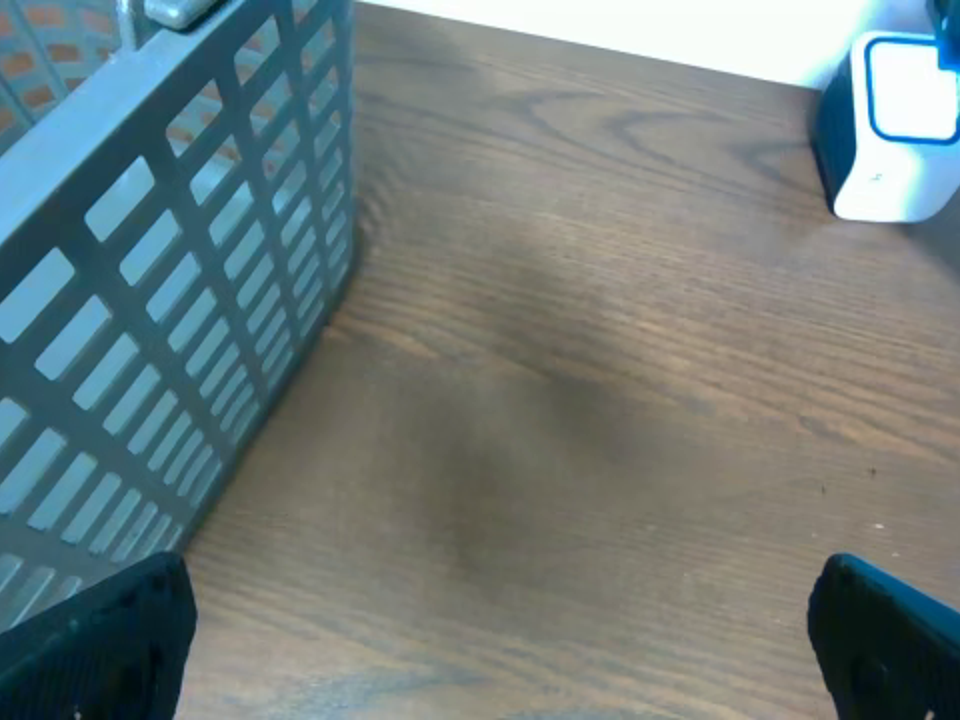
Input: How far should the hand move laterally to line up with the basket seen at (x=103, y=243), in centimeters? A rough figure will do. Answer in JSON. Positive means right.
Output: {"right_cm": -11}
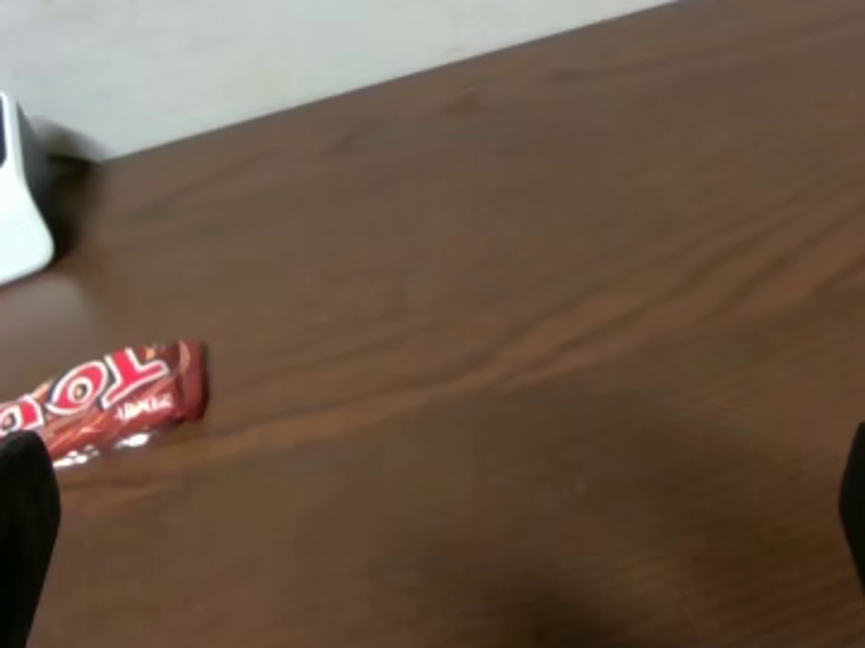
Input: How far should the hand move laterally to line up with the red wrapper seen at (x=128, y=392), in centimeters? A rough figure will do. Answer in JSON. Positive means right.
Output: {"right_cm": -14}
